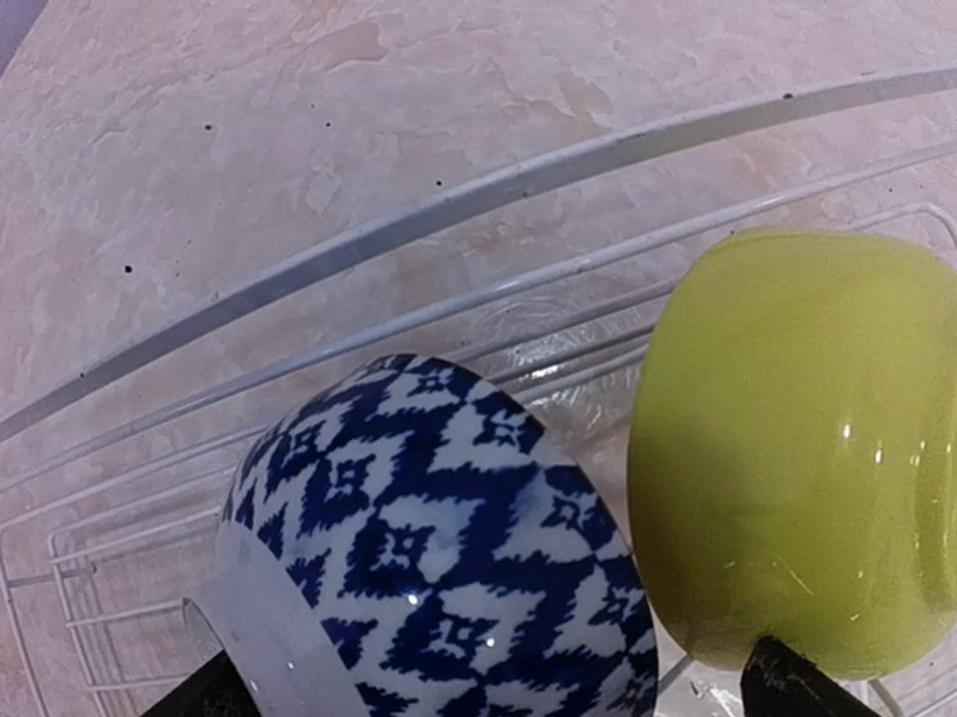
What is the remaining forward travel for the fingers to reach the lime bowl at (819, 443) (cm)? Roughly 0.7 cm.
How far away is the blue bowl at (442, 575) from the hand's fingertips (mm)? Roughly 29 mm.
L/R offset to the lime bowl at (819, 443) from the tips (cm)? 5.0 cm to the right.
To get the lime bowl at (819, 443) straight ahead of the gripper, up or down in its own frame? Up.
